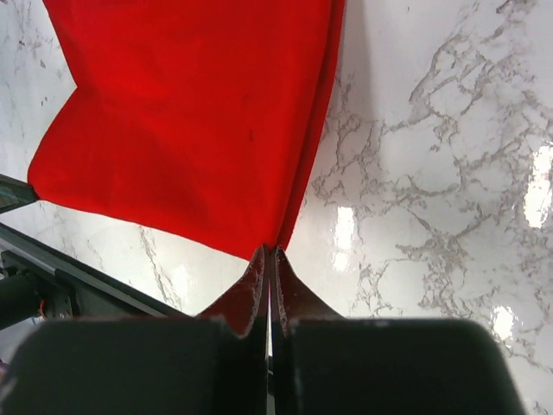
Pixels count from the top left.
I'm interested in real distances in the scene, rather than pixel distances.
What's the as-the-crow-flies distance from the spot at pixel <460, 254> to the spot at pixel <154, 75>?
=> Approx. 22.6 centimetres.
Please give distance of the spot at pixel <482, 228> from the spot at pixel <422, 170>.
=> Approx. 3.9 centimetres.
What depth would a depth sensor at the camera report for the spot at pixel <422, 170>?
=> Approx. 16.9 centimetres.
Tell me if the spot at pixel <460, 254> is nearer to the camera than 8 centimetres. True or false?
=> False.
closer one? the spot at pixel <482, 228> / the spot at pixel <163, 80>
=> The spot at pixel <482, 228>.
